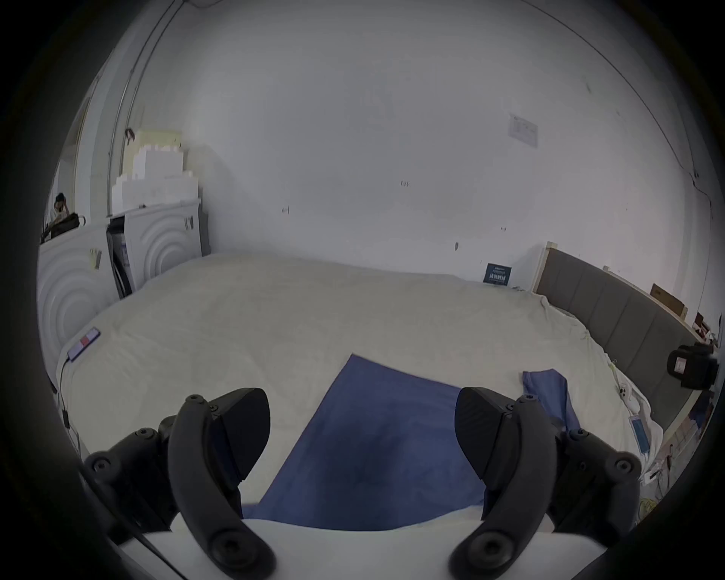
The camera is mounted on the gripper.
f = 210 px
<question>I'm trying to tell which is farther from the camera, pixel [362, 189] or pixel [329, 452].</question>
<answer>The more distant is pixel [362, 189].</answer>
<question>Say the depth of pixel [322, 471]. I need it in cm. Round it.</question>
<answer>About 24 centimeters from the camera.</answer>
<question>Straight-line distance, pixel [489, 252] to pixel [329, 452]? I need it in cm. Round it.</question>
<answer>Around 124 centimeters.</answer>
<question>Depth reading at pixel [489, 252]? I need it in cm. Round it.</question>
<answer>The camera is 110 centimeters from pixel [489, 252].</answer>
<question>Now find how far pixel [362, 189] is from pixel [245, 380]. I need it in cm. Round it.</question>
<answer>101 centimeters</answer>
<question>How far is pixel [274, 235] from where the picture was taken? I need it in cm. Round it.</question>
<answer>I'd say 119 centimeters.</answer>
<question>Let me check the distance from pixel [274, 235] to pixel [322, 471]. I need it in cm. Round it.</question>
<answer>Straight line: 122 centimeters.</answer>
